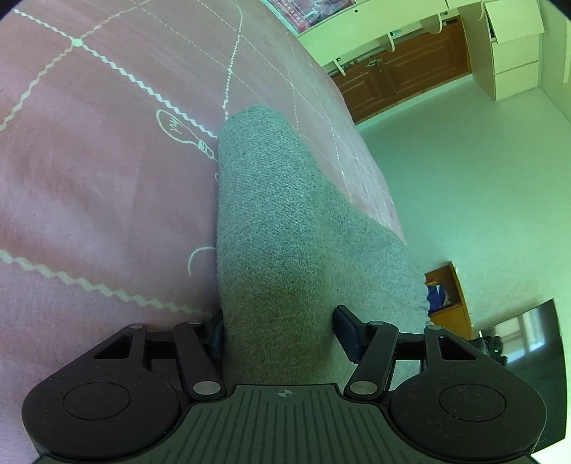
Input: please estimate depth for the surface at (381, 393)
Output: Estimated at 2.4 inches.
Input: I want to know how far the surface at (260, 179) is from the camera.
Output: 5.4 inches.
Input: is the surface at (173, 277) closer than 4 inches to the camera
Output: No.
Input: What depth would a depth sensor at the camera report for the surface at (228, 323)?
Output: The camera is 4.5 inches from the surface at (228, 323).
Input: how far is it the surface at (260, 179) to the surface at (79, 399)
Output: About 4.9 inches.
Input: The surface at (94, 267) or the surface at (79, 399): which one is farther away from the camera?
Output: That would be the surface at (94, 267).
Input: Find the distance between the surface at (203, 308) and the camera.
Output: Somewhere near 5.2 inches.
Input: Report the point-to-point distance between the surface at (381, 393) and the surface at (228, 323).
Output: Estimated: 2.9 inches.
